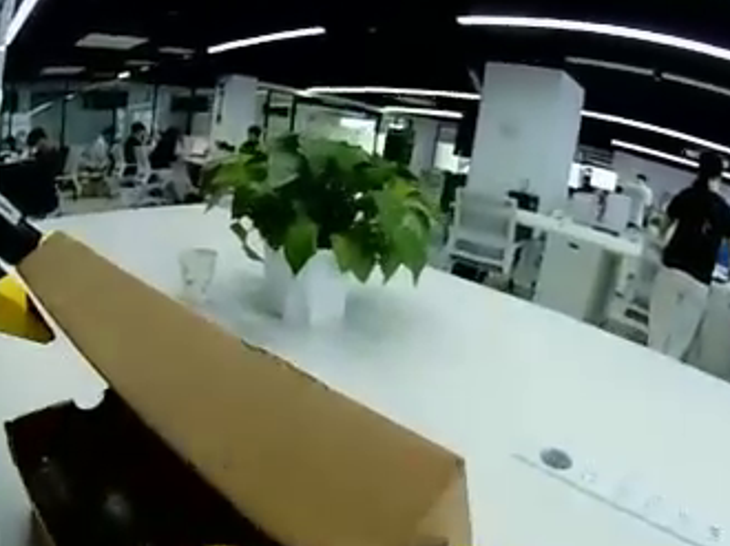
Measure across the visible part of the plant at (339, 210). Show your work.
Actual span ≈ 34.6 cm
Edge pixels: (208, 188), (432, 227)
Span in the image = √((432 - 208)² + (227 - 188)²) = 227 px
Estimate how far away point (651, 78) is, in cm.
390.7
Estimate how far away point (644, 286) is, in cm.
254.0
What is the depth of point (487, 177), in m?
5.221
